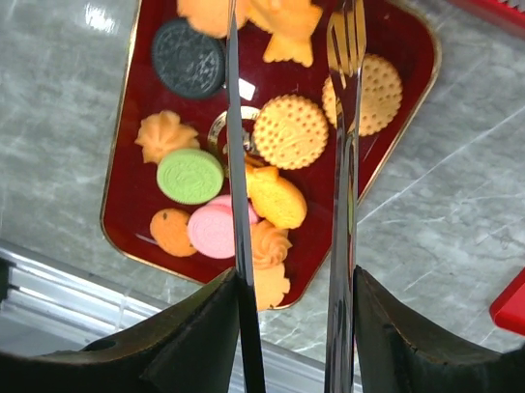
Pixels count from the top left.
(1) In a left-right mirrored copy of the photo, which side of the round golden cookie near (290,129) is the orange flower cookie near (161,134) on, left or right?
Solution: right
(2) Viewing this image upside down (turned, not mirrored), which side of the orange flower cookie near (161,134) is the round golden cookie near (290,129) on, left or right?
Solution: left
